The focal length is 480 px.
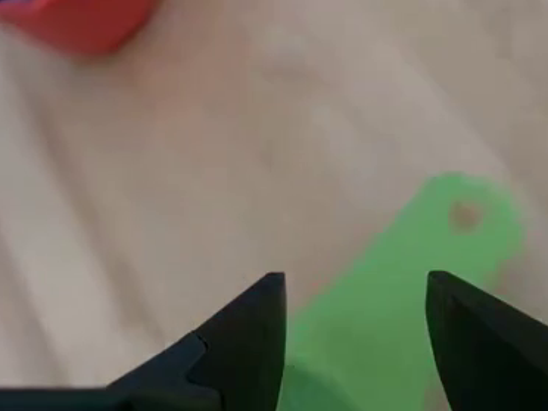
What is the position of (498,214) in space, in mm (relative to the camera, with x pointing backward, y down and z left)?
(-149, 3, -73)

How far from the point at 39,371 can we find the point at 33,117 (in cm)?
11.8

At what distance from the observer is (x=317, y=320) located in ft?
0.55

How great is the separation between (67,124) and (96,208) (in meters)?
0.04

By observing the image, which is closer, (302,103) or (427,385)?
(427,385)

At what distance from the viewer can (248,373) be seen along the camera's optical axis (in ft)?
0.23

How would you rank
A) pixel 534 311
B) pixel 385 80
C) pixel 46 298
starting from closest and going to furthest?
pixel 534 311 < pixel 385 80 < pixel 46 298

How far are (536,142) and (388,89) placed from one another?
5.3 cm

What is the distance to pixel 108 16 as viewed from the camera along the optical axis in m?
0.20

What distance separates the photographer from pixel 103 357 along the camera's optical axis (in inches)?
7.91

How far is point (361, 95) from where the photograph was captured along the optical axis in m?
0.17

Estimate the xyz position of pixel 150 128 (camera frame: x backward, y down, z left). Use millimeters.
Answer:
(-208, -33, 52)

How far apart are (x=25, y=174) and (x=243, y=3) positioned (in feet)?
0.42

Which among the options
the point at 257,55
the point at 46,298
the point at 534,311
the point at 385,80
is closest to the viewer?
the point at 534,311

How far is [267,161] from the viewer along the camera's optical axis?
0.18 metres

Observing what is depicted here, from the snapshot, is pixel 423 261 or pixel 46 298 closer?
pixel 423 261

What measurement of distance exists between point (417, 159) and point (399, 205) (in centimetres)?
1.7

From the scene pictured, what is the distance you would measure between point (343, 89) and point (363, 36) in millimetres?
21

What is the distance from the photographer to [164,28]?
212 mm

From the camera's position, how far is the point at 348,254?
0.548ft

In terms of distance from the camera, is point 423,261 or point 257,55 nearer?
point 423,261

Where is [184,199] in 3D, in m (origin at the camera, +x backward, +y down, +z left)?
(-0.196, -0.002, 0.036)

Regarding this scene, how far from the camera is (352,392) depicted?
15.8cm
